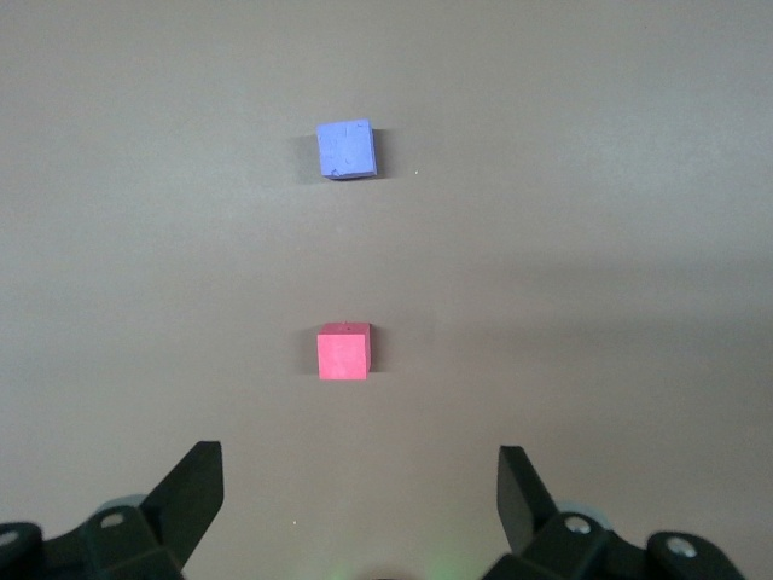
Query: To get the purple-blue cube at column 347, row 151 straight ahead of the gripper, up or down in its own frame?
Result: Up.
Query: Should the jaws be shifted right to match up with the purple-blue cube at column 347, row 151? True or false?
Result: False.
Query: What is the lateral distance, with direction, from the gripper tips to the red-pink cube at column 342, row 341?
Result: 50 mm left.
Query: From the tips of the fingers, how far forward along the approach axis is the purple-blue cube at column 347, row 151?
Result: 395 mm.
